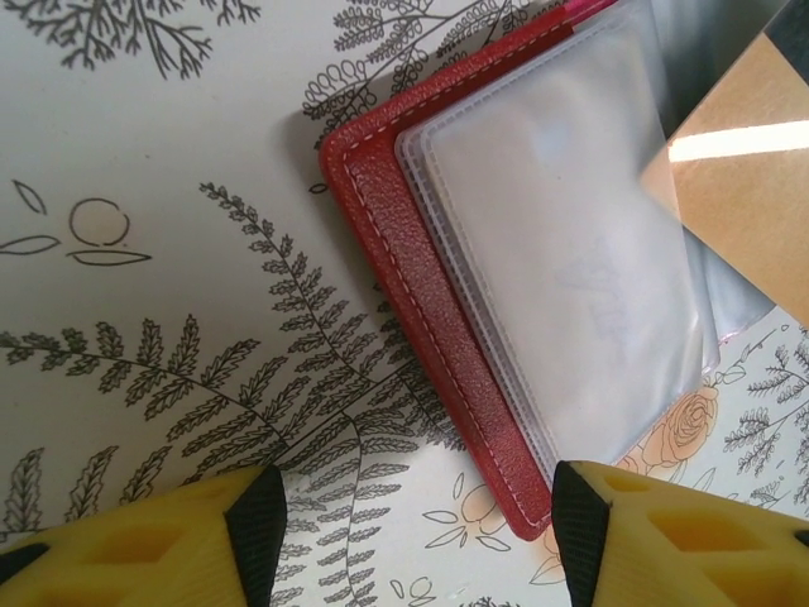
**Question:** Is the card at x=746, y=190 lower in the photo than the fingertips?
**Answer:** No.

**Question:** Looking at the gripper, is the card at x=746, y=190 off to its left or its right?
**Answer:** From what I can see, right.

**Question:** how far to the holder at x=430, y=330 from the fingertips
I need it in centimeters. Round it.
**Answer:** 3 cm in a straight line.

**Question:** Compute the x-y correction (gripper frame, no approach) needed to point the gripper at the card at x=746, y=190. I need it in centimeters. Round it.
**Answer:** Go 7 cm to the right and 5 cm up.

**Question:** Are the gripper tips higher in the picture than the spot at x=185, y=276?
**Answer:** No.

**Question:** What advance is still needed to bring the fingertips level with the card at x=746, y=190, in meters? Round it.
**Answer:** About 0.04 m, forward only.

